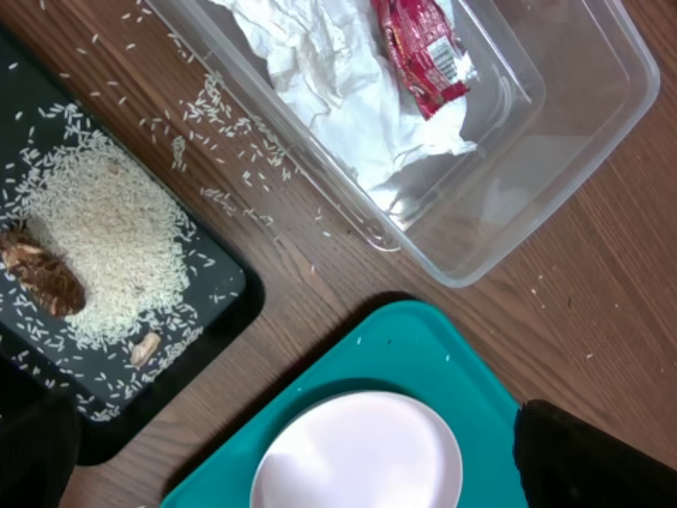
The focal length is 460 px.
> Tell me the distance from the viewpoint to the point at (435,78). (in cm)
32.3
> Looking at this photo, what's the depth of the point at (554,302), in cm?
42.9
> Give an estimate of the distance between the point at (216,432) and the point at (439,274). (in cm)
22.4
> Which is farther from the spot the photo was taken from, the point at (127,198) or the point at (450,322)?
point at (450,322)
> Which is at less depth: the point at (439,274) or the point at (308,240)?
point at (439,274)
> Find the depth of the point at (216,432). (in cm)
36.1
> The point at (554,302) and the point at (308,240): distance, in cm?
23.7
